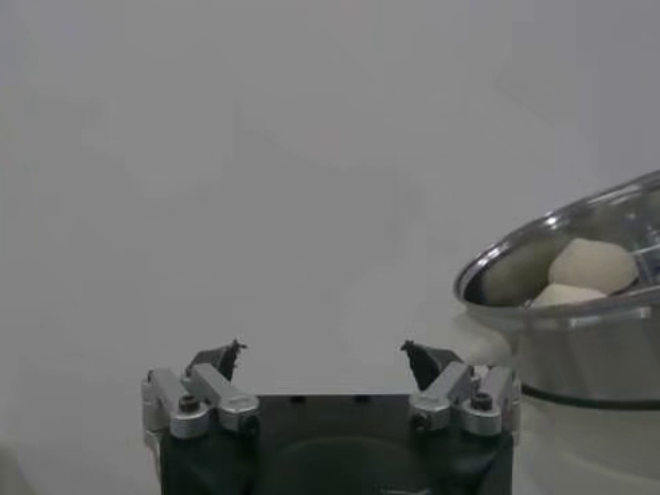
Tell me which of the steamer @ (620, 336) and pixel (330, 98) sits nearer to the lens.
steamer @ (620, 336)
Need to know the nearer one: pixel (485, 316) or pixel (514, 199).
pixel (485, 316)
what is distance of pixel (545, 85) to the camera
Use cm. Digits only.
60.9
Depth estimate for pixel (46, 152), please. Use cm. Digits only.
54.0
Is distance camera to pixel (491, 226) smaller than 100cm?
yes
